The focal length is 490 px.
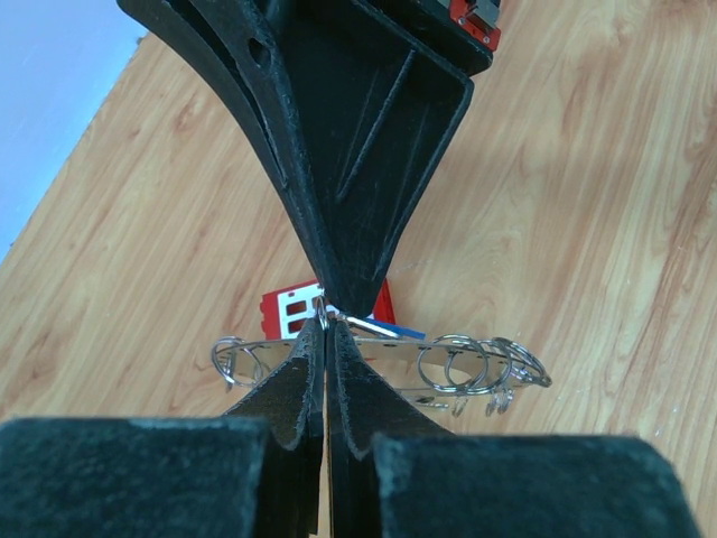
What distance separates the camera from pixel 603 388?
1.037 ft

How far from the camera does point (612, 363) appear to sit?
0.319 meters

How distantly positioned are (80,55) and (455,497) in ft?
2.342

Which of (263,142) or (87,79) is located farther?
(87,79)

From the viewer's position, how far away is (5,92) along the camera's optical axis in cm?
52.4

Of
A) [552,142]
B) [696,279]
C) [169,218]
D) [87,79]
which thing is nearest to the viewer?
[696,279]

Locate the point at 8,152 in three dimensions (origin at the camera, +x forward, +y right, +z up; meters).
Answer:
(0.546, -0.414, 0.138)

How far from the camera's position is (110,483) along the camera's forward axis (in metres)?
0.030

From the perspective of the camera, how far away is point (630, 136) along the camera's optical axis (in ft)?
1.219

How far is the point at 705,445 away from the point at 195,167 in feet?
1.580

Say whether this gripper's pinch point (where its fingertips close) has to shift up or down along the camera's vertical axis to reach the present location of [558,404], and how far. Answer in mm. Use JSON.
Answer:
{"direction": "down", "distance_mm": 69}

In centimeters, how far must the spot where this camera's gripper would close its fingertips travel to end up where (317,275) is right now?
1.7

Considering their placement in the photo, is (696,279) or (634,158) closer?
(696,279)

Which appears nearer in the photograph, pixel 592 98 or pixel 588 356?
pixel 588 356

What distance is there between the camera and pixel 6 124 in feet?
1.752

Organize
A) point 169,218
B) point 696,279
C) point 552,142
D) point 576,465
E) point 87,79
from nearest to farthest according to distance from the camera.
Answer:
point 576,465
point 696,279
point 552,142
point 169,218
point 87,79

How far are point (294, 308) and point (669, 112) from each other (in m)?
0.315

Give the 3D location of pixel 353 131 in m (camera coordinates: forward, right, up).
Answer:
(0.143, -0.002, 0.040)

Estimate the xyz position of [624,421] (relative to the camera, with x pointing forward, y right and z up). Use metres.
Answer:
(0.306, 0.164, -0.095)

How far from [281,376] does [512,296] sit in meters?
0.285

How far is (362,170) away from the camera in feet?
0.477

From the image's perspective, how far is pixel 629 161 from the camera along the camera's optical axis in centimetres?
36.4

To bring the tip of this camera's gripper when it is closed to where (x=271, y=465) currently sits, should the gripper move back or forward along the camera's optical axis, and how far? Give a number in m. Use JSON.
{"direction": "back", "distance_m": 0.115}

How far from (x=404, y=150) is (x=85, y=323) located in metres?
0.448

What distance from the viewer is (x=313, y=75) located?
136 mm

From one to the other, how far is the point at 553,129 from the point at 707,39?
0.127 metres

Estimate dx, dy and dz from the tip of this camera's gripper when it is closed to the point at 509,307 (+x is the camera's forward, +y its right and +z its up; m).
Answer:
(0.204, 0.117, -0.009)
